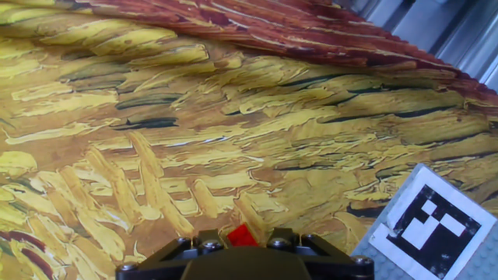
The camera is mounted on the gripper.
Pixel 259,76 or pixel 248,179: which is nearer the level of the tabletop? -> pixel 248,179
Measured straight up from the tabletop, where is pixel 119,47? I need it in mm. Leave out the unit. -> 18
